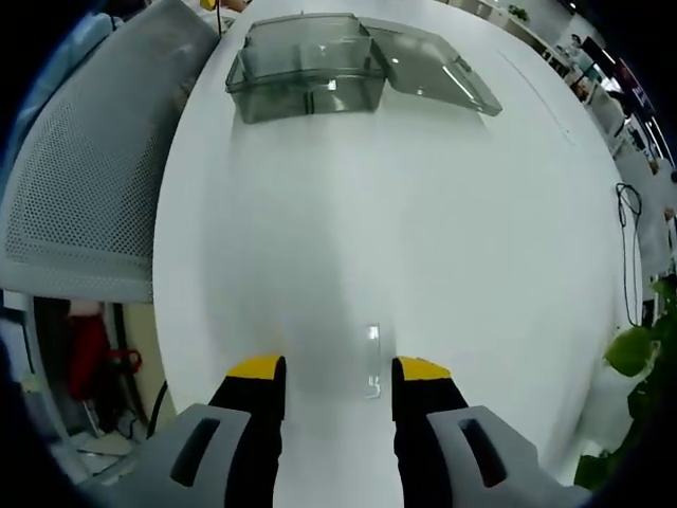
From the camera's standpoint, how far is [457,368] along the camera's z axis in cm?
12.4

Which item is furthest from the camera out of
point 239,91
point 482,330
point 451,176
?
point 451,176

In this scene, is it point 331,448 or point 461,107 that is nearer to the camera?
point 331,448

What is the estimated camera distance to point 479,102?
0.14m

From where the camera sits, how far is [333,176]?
5.68 inches

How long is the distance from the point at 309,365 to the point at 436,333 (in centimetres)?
8.2

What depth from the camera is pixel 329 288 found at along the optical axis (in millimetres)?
131

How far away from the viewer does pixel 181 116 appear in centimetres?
15.5

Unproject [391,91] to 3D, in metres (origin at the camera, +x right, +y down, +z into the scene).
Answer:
(0.050, -0.158, 0.165)

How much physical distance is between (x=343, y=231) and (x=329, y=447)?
147 mm

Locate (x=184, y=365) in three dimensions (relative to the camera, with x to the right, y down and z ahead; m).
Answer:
(-0.109, 0.076, 0.117)

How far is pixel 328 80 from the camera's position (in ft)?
0.38

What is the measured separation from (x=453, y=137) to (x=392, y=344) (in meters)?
0.17

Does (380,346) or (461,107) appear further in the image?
(461,107)

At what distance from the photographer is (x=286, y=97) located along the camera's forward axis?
0.13 metres

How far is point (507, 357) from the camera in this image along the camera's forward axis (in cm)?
12.5

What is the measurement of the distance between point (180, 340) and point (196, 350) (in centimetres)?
1.5
